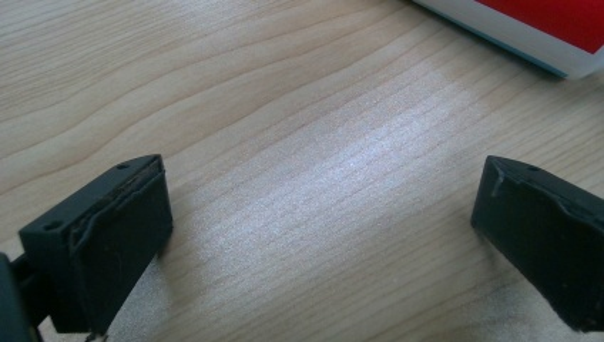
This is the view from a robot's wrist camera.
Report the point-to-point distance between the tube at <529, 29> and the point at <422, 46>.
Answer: approximately 3.6 cm
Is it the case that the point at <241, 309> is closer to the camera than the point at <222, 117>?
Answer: yes
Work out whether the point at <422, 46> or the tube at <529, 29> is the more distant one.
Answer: the point at <422, 46>
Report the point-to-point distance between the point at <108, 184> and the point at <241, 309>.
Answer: approximately 5.0 cm
